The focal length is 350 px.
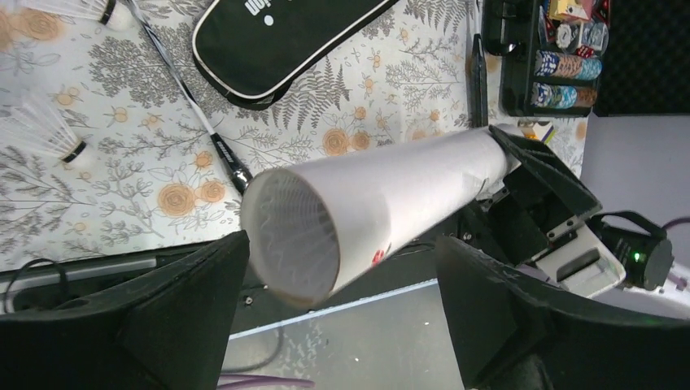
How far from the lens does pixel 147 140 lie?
0.378 meters

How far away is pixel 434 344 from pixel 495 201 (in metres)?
0.374

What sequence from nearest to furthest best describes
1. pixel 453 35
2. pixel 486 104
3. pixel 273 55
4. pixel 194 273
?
1. pixel 194 273
2. pixel 273 55
3. pixel 453 35
4. pixel 486 104

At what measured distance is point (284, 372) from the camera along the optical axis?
0.512m

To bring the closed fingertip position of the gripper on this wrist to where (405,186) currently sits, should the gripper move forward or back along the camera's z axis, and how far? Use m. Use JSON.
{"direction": "forward", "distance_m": 0.045}

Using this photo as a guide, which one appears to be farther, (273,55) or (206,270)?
(273,55)

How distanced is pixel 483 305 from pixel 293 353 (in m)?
0.475

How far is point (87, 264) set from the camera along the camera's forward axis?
37.1cm

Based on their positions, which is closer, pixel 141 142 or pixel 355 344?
pixel 141 142

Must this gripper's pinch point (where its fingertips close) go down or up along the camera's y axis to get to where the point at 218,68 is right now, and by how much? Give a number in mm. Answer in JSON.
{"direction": "up", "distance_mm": 159}

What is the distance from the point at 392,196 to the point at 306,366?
0.439 meters

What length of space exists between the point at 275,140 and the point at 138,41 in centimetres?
17.6

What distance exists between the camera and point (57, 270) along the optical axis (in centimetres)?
35.9

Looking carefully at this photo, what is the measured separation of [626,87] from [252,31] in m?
0.683

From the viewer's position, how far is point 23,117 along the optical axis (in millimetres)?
326

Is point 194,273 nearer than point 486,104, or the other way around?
point 194,273

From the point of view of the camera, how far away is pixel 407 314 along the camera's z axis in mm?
610

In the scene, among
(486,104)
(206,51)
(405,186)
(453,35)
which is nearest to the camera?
(405,186)

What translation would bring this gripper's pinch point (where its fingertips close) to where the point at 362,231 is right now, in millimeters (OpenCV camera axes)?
(9, -4, 9)

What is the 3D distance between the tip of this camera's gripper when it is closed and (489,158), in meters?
0.218

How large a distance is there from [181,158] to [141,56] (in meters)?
0.112

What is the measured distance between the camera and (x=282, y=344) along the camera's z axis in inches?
19.77

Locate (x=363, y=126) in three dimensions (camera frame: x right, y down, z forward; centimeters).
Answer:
(2.4, -10.4, 50.3)

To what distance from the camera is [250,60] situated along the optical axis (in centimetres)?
39.1

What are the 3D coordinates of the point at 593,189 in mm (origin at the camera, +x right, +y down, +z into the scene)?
(577, -21, 809)

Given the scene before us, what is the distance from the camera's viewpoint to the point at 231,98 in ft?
1.295

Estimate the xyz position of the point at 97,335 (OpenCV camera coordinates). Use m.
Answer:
(-0.043, 0.024, 0.060)
